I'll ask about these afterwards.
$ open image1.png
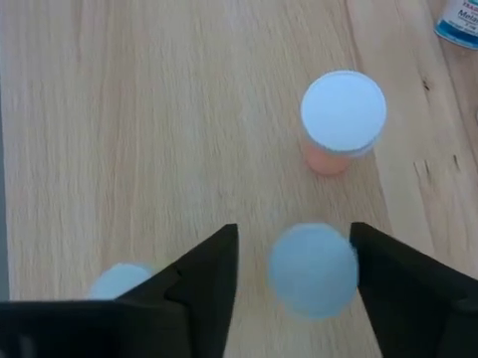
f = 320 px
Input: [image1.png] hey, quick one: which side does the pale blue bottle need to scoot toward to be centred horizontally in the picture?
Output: left
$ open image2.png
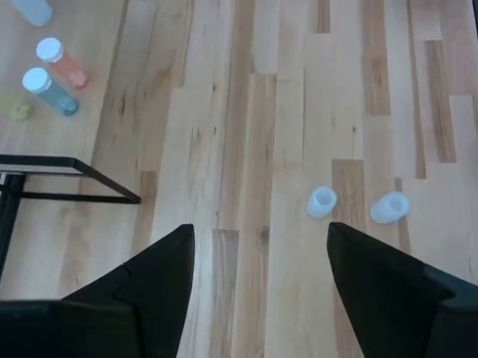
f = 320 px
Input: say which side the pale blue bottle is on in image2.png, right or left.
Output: left
